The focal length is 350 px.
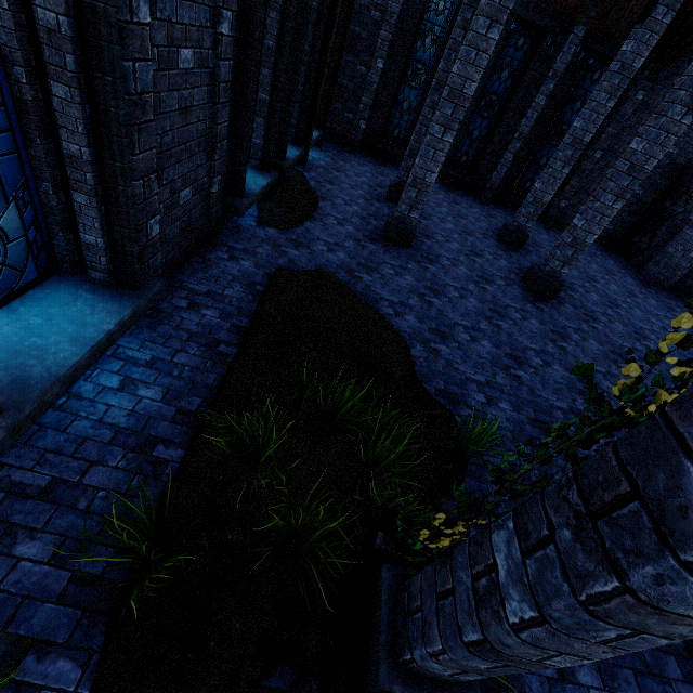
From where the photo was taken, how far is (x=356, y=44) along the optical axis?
12242 mm

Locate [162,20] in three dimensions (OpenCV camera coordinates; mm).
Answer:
(-1705, -3033, 3219)

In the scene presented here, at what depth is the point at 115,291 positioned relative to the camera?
361 cm

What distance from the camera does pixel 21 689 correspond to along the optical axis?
2.01m

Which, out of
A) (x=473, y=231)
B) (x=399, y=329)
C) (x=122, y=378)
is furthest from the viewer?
(x=473, y=231)

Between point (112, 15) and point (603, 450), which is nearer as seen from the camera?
point (603, 450)

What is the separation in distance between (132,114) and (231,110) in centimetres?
265

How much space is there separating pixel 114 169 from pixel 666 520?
401 cm

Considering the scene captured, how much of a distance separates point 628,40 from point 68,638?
13.8 meters

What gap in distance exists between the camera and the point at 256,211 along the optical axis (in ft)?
24.4

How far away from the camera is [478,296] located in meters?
7.77

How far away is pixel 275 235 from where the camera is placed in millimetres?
6934

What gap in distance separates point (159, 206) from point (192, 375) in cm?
208

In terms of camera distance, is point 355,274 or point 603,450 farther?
point 355,274

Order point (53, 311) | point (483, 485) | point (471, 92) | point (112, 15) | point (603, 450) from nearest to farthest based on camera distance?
point (603, 450)
point (112, 15)
point (53, 311)
point (483, 485)
point (471, 92)

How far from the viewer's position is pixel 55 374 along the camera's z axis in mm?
2799

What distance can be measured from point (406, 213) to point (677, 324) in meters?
7.50

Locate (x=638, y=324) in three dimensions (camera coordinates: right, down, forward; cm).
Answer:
(809, -62, 961)

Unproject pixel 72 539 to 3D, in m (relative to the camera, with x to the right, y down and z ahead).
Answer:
(-2.03, 1.43, 2.56)

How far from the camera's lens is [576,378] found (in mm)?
6465

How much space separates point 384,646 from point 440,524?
146 cm

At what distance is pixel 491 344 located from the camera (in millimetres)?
6406

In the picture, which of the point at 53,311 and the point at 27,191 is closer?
the point at 27,191
